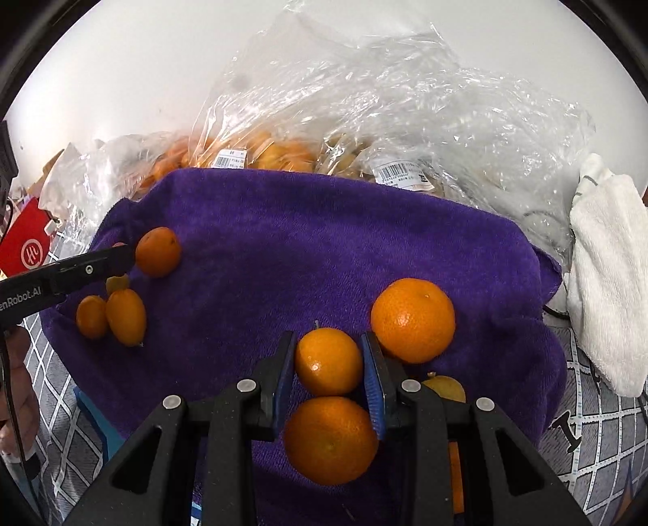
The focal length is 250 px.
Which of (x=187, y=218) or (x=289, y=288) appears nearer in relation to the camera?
(x=289, y=288)

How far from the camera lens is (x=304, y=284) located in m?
0.16

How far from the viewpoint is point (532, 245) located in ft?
0.45

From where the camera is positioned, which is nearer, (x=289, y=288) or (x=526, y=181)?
(x=289, y=288)

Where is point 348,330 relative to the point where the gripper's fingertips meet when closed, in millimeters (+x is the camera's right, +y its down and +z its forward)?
(10, -6, 6)

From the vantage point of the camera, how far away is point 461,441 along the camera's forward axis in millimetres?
60

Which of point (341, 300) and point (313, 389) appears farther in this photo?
point (341, 300)

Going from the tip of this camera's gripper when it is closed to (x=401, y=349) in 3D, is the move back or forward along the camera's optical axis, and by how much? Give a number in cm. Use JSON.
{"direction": "back", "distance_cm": 2.5}

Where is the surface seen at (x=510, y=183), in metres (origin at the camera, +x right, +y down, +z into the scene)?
(0.181, -0.091, 0.187)

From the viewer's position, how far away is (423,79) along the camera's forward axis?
0.574 feet

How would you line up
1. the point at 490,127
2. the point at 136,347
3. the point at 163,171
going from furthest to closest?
1. the point at 163,171
2. the point at 490,127
3. the point at 136,347

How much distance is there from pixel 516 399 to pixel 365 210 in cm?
15.2

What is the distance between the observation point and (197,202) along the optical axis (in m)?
0.21

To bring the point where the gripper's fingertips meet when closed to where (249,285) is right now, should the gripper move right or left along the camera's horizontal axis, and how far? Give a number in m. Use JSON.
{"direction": "left", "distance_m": 0.053}

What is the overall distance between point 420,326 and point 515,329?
6.0cm

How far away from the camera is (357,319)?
0.14 m

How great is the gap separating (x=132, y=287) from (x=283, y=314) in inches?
5.52

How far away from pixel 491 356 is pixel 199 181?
0.27 metres

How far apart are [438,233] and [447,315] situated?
76 mm

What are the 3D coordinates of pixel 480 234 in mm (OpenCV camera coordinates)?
(102, -28, 144)

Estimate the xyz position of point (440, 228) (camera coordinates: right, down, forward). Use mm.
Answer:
(76, -32, 156)

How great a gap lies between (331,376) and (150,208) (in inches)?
9.04

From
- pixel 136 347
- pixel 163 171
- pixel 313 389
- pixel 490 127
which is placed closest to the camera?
pixel 313 389

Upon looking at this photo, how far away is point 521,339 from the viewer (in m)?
0.10

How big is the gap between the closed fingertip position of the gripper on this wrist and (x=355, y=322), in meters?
0.02

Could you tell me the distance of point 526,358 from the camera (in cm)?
8.8

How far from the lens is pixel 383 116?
7.85 inches
